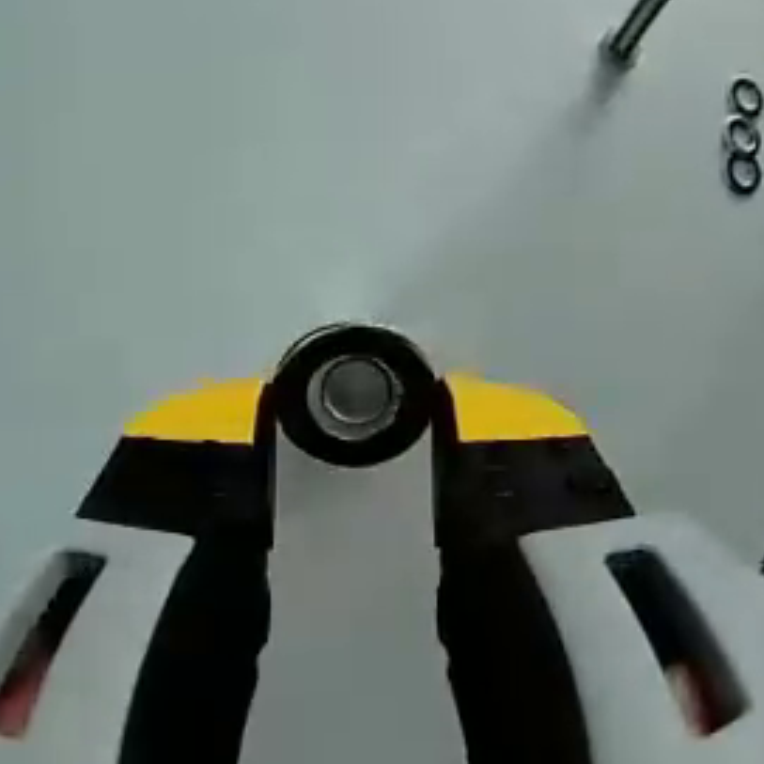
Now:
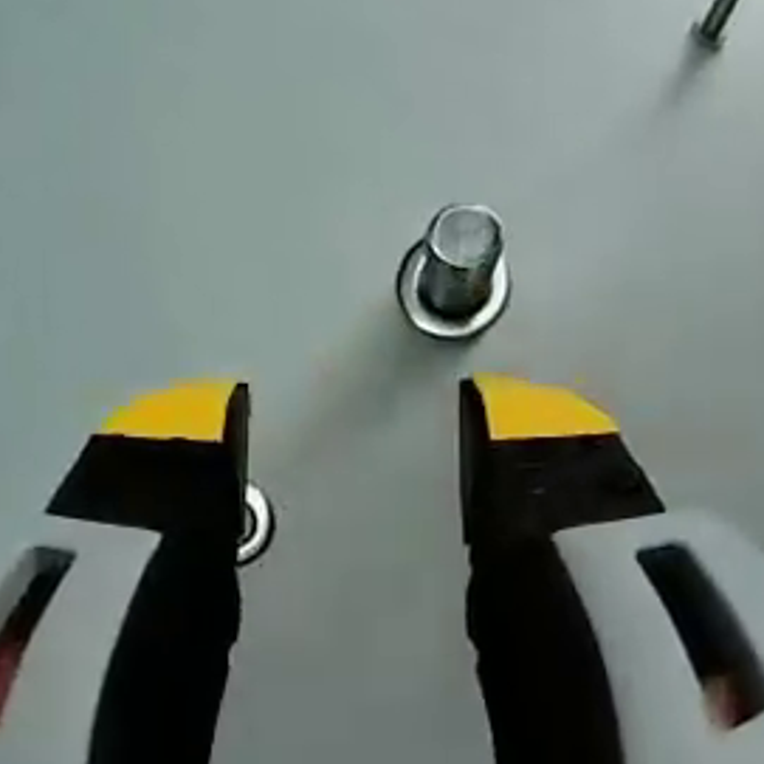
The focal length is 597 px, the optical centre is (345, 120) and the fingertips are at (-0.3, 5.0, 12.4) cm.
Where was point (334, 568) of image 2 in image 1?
[315, 586]
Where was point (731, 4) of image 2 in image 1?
[644, 26]
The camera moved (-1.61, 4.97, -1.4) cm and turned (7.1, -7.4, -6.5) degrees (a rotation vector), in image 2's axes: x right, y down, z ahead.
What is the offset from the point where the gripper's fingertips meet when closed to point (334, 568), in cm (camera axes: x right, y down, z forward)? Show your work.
Match in image 1: (315, 586)
Lens distortion: too large to triangulate
Estimated depth: about 15.5 cm
Right of the camera: about -0.4 cm
Down from the camera: about 14.7 cm
From the fingertips = (right, down, depth) - fingertips = (-0.4, 14.7, 15.5) - (-0.3, 5.0, 12.4) = (-0.1, 9.7, 3.1) cm
Between the fingers? no
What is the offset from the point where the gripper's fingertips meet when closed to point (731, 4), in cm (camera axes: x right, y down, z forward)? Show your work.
Match in image 1: (644, 26)
Lens distortion: too large to triangulate
Estimated depth: about 20.6 cm
Right of the camera: about 16.0 cm
Down from the camera: about -4.8 cm
From the fingertips = (right, down, depth) - fingertips = (16.0, -4.8, 20.6) - (-0.3, 5.0, 12.4) = (16.3, -9.8, 8.2) cm
Between the fingers? no
